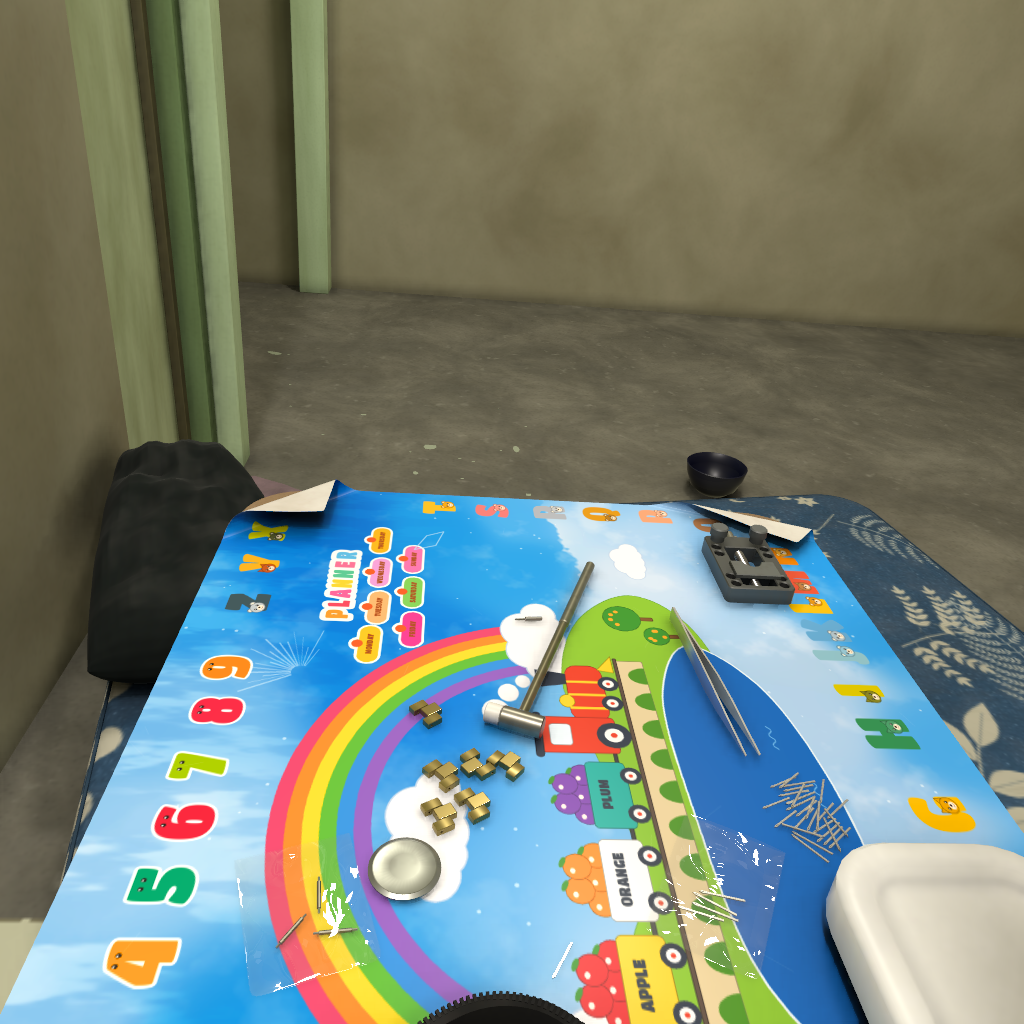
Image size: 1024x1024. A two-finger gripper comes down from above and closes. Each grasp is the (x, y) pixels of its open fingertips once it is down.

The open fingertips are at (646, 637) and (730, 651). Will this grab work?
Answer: Yes

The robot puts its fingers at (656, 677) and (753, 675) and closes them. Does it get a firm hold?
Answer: Yes

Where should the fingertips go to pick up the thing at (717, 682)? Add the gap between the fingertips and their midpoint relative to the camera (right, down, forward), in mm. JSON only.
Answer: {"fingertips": [[679, 681], [732, 678]], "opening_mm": 30, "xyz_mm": [104, 90, 453]}

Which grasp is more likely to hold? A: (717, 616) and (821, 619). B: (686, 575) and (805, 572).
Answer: B

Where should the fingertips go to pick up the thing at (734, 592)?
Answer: [[696, 568], [793, 572]]

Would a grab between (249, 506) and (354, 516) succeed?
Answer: Yes

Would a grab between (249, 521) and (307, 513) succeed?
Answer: No

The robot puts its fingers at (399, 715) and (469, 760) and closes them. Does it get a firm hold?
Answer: No

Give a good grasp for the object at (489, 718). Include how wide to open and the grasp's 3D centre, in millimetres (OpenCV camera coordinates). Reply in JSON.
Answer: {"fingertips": [[527, 638], [579, 659]], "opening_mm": 32, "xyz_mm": [23, 75, 465]}

